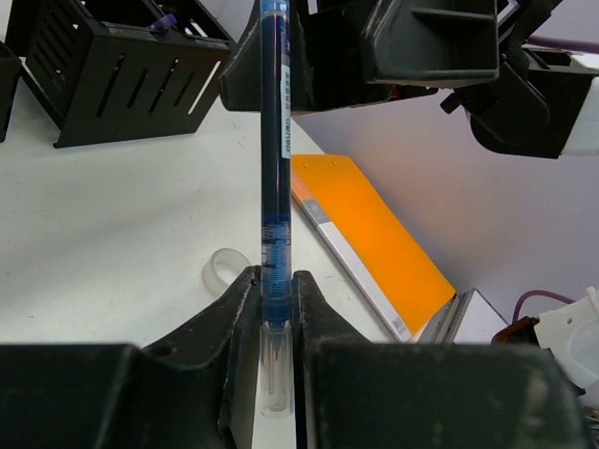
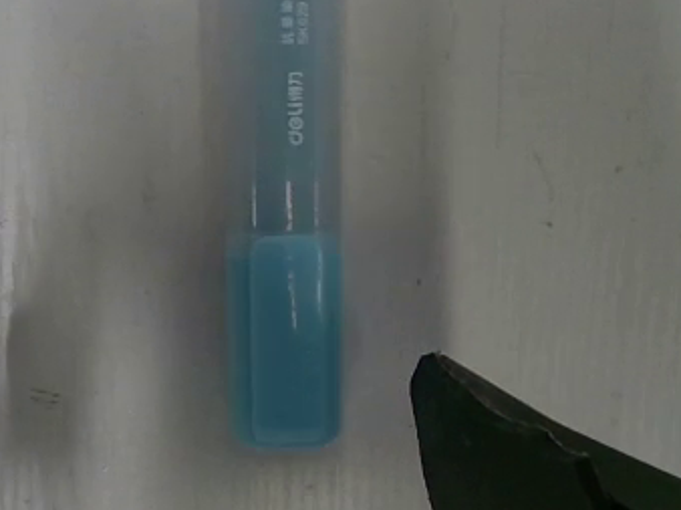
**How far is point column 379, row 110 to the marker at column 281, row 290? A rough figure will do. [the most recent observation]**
5 centimeters.

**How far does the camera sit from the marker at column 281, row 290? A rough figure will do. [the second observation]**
15 centimeters.

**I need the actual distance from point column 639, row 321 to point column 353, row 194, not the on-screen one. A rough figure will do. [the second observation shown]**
7 centimeters.

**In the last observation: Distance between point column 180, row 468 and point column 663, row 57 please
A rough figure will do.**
14 centimeters.

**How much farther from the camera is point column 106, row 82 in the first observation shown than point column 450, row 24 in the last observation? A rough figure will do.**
20 centimeters.

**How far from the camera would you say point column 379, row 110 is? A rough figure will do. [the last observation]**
17 centimeters.

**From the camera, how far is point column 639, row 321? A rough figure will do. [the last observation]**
18 centimeters.

